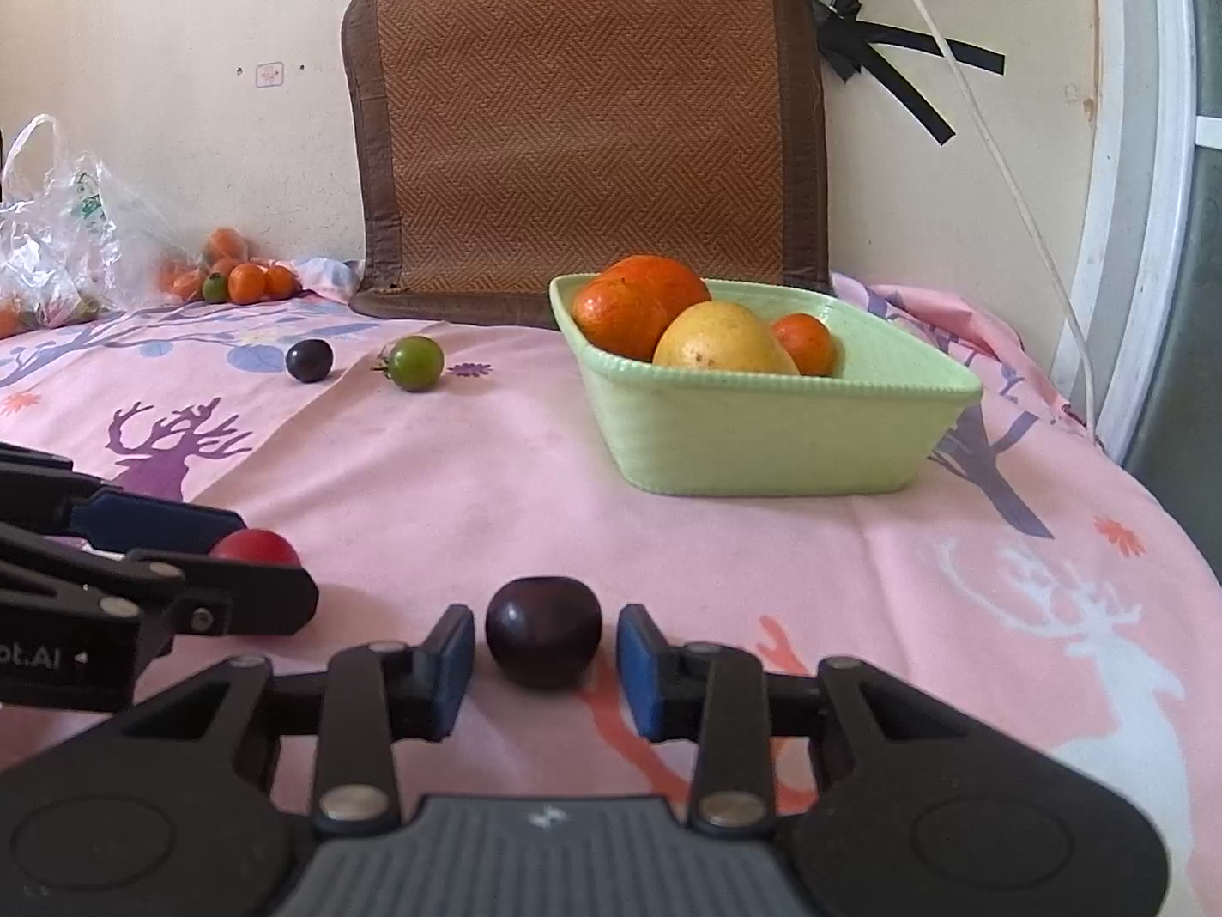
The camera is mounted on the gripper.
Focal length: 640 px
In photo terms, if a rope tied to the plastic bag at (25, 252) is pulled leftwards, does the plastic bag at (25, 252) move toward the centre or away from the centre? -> away from the centre
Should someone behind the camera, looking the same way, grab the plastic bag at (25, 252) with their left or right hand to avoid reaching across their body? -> left
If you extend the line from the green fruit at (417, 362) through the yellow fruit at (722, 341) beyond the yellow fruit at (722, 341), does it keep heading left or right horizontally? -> right
